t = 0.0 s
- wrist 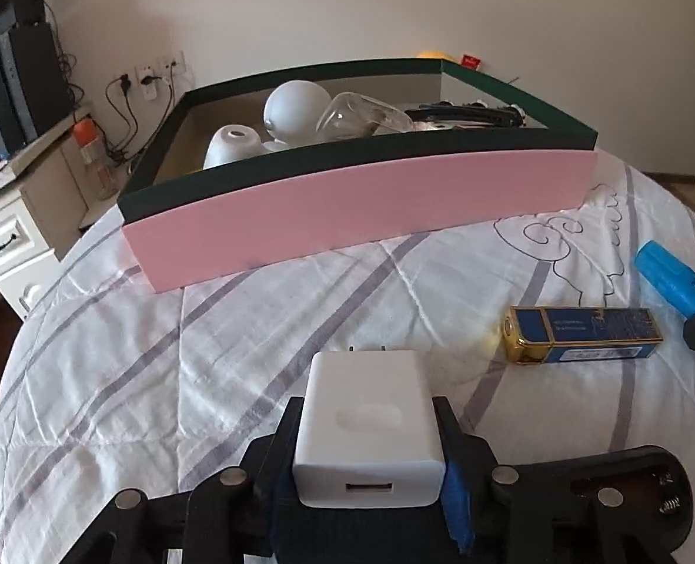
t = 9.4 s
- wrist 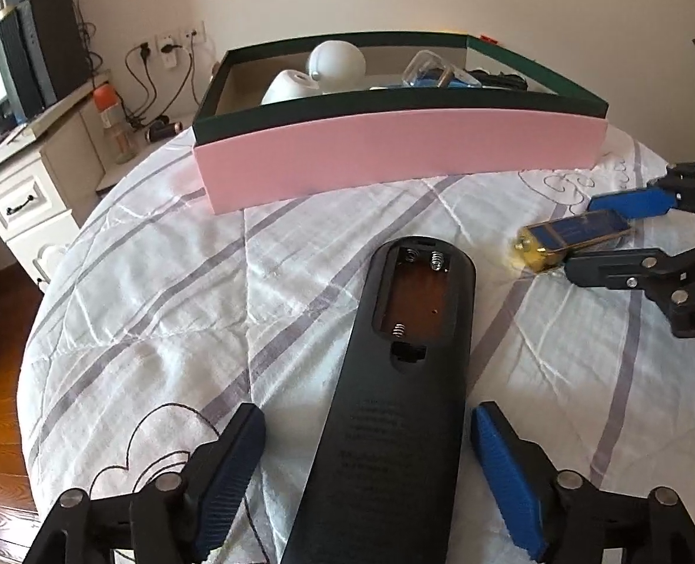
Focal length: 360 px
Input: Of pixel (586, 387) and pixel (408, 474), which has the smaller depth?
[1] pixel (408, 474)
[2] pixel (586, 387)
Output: [1] pixel (408, 474)
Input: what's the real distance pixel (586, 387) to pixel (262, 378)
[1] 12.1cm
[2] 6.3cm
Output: [1] 12.1cm
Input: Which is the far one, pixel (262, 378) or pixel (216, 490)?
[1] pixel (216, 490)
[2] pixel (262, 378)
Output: [2] pixel (262, 378)
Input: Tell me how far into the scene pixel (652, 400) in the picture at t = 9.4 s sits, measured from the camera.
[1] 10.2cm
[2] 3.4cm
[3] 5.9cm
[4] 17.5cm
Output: [1] 10.2cm
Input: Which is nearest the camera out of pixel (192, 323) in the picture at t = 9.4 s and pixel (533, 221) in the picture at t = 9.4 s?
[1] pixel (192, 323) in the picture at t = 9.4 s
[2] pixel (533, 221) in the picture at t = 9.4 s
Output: [1] pixel (192, 323) in the picture at t = 9.4 s
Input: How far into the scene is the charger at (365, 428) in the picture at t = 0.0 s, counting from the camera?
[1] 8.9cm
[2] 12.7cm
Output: [1] 8.9cm
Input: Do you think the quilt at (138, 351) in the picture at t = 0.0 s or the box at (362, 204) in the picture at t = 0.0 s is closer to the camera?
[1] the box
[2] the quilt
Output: [2] the quilt
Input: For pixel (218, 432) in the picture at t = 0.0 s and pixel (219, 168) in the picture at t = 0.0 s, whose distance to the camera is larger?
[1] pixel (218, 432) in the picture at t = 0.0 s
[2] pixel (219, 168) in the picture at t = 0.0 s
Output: [2] pixel (219, 168) in the picture at t = 0.0 s
